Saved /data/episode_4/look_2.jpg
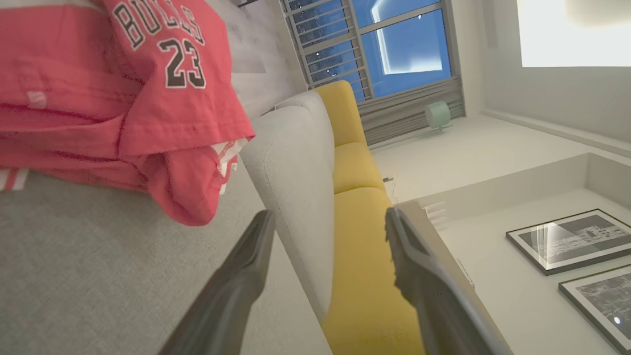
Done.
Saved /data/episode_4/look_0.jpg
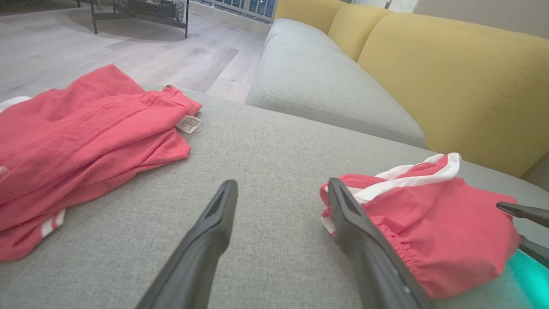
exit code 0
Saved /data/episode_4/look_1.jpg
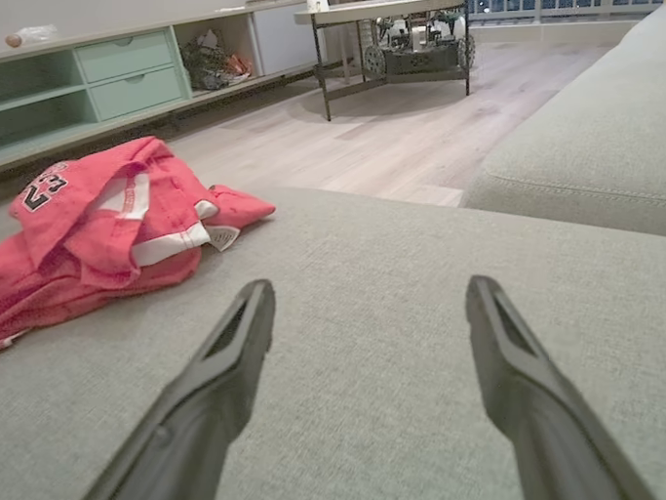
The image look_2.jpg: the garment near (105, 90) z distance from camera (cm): 17
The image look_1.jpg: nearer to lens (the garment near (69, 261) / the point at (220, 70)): garment near (69, 261)
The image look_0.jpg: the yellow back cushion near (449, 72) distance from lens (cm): 72
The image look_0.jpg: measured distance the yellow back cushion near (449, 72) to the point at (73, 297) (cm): 98
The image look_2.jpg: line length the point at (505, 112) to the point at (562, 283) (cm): 254
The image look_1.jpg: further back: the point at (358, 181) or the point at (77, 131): point at (77, 131)
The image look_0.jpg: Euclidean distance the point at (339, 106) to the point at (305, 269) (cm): 53
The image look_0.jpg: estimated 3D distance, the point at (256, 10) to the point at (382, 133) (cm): 357
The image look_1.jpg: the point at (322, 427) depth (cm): 23
